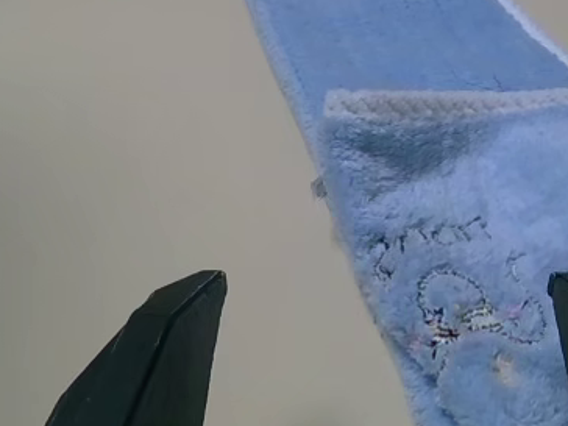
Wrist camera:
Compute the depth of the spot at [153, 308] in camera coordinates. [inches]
4
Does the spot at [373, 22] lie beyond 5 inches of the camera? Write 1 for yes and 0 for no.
1
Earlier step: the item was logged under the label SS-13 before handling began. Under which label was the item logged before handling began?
SS-13
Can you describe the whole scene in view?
A fluffy light blue towel with a white edge lies partly folded over on a plain beige surface. Dark stitching forms a decorative design on the towel. Two black gripper fingers reach in from the lower left and the right edge.
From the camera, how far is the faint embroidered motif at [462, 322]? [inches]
6
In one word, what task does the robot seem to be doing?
Folding
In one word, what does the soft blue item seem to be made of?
Fabric
